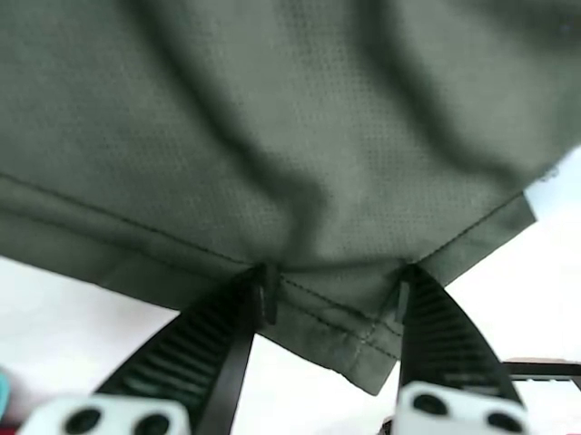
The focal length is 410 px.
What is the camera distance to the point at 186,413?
0.07m

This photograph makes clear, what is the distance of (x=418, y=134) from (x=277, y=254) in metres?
0.05

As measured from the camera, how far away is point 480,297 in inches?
6.40

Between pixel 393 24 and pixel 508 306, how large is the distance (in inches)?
5.29

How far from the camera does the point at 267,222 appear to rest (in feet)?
0.36

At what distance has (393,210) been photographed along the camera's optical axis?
0.370ft

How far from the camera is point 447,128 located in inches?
3.94

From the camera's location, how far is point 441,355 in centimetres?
8.8

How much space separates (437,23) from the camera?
0.09 meters

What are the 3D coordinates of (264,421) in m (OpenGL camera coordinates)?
(-0.012, -0.093, -0.188)

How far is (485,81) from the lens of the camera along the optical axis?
95mm

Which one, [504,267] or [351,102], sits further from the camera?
[504,267]

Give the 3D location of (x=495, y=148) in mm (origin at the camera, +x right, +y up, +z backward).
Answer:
(52, 18, -105)

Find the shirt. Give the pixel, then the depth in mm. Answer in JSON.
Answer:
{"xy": [272, 136], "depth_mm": 93}

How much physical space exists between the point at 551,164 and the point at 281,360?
0.11 metres

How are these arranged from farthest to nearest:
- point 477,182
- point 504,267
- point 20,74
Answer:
point 504,267 > point 477,182 > point 20,74

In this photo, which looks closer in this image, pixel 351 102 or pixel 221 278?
pixel 351 102

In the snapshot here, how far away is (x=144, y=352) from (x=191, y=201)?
36mm
